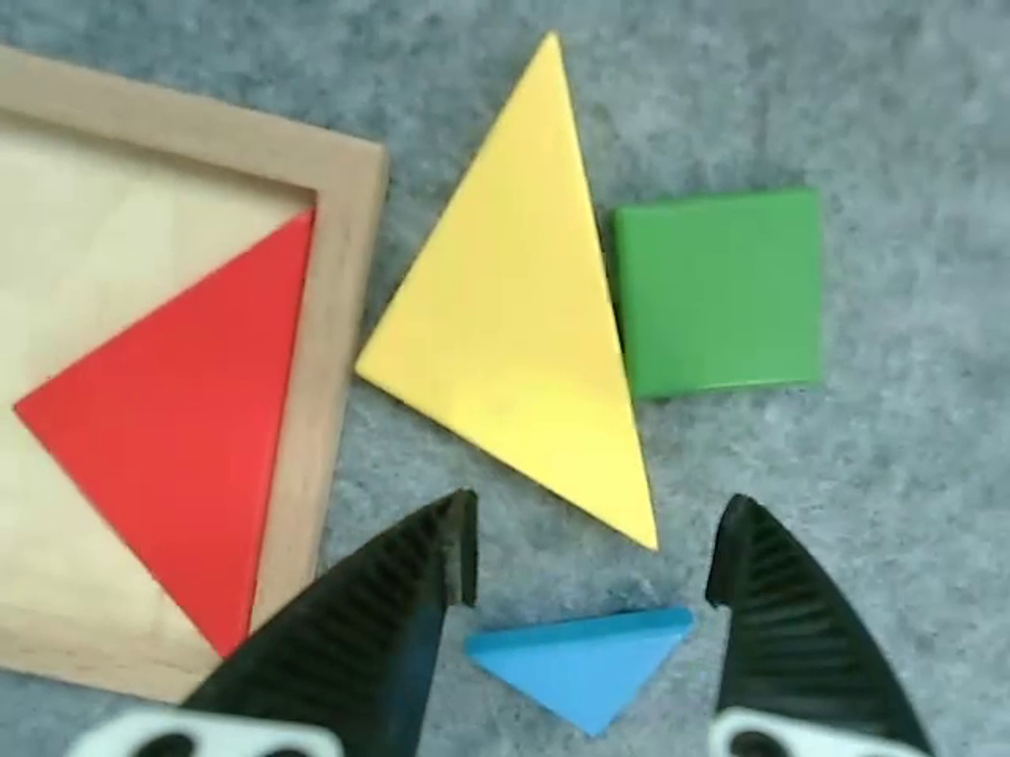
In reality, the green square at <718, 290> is 3.6 cm wide.
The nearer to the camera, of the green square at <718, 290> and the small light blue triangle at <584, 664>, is the green square.
